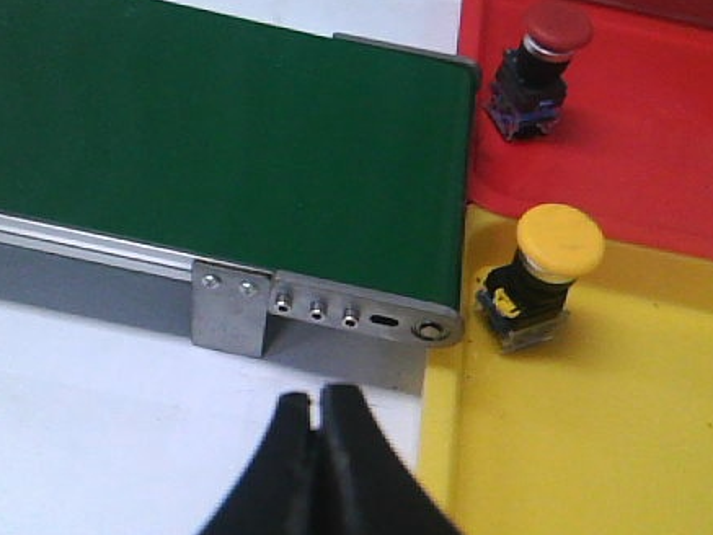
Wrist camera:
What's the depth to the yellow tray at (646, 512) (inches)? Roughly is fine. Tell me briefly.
The estimated depth of the yellow tray at (646, 512) from the camera is 14 in.
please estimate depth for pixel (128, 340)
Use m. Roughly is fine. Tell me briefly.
From the viewpoint of this photo, pixel (128, 340) is 0.37 m away.
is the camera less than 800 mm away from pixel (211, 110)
Yes.
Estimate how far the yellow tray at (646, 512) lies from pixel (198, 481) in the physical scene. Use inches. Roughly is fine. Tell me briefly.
The yellow tray at (646, 512) lies at a distance from pixel (198, 481) of about 8 in.
